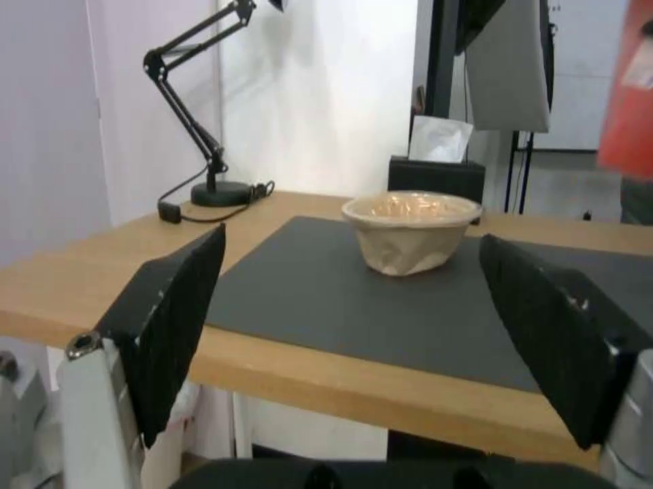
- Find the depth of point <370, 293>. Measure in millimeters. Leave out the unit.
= 416
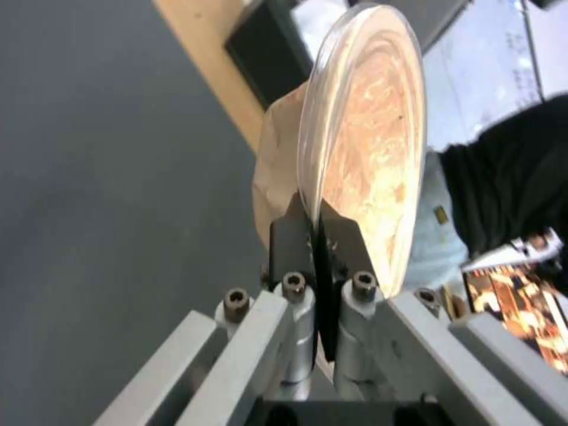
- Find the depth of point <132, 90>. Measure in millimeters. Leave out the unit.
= 277
